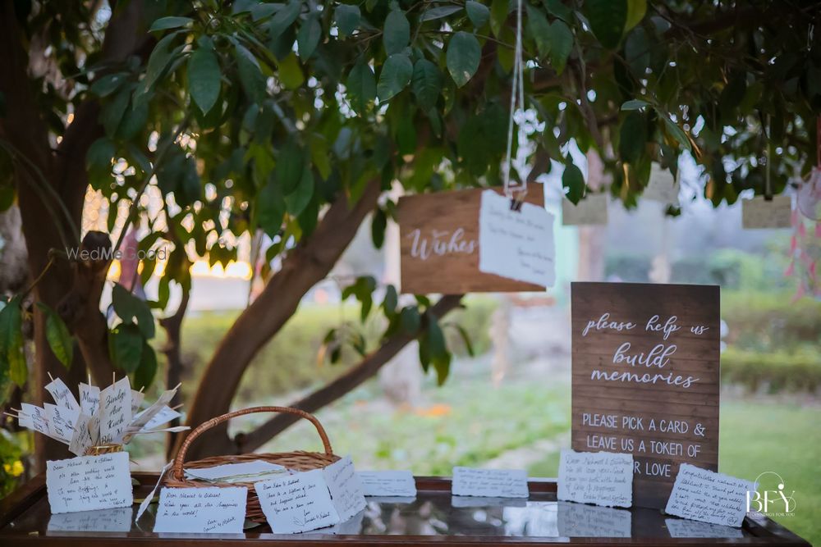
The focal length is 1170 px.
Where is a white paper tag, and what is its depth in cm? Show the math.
Location: (515, 241)
Edges: (482, 192), (551, 286)
Size in the image = √((551 - 482)² + (286 - 192)²) = 117 px
True size ≈ 23.1 cm
Distance = focal length × true size / size in the image = 1170 × 23.1 / 117 = 231.0 cm
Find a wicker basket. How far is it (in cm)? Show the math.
Location: (272, 458)
Edges: (166, 476), (330, 444)
Size in the image = √((330 - 166)² + (476 - 444)²) = 167 px
True size ≈ 34.9 cm
Distance = focal length × true size / size in the image = 1170 × 34.9 / 167 = 244.5 cm
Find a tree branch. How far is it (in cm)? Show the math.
Location: (340, 383)
Edges: (238, 452), (461, 298)
Size in the image = √((461 - 238)² + (452 - 298)²) = 271 px
True size ≈ 81.7 cm
Distance = focal length × true size / size in the image = 1170 × 81.7 / 271 = 352.7 cm
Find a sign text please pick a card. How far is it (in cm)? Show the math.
Location: (646, 378)
Edges: (636, 284), (661, 508)
Size in the image = √((661 - 636)² + (508 - 284)²) = 225 px
True size ≈ 46.9 cm
Distance = focal length × true size / size in the image = 1170 × 46.9 / 225 = 243.9 cm
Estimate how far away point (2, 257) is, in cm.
387.4
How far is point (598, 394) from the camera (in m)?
2.48
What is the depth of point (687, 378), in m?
2.43
